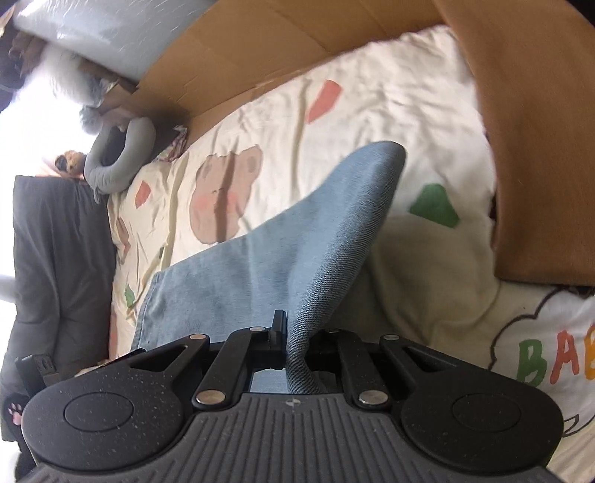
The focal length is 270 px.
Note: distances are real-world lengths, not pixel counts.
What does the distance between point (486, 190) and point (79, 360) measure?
3.668ft

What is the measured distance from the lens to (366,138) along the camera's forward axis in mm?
309

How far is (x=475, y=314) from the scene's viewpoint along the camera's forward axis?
0.189m

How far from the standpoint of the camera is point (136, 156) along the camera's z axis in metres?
0.674

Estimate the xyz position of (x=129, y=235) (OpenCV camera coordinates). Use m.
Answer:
(-0.488, -0.048, 0.724)

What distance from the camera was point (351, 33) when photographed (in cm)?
33.5

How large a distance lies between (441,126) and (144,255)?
68.6 cm

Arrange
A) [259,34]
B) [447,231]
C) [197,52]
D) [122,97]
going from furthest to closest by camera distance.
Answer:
[122,97] > [197,52] > [259,34] > [447,231]

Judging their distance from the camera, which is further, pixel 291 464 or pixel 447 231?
pixel 447 231

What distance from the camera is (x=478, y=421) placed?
1.62 inches

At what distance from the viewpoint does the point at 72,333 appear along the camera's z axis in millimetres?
684

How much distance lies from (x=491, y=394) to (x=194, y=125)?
2.839ft

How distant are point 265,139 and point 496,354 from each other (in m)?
0.434

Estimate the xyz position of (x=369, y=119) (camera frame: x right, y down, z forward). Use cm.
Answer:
(9.5, -16.5, 31.1)

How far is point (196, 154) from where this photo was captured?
0.593m

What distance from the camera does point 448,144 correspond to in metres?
0.236

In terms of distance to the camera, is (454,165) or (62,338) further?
(62,338)

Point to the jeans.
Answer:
(335, 238)
